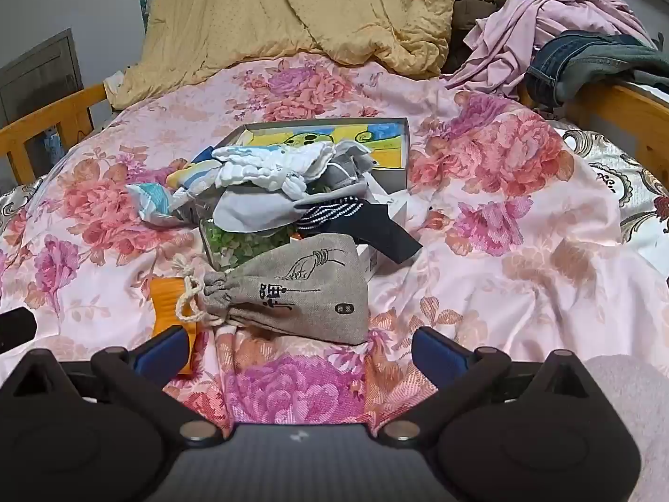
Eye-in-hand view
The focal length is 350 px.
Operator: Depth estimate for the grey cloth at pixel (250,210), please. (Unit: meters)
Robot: About 0.341 meters.
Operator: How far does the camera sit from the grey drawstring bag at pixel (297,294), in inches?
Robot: About 10.4 inches.
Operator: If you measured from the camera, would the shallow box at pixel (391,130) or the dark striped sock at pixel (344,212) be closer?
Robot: The dark striped sock.
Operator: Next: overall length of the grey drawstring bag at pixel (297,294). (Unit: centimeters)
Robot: About 13.7 centimeters.
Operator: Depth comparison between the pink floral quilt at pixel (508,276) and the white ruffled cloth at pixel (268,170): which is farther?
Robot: The white ruffled cloth.
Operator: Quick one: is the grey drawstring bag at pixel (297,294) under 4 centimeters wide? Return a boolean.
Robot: False
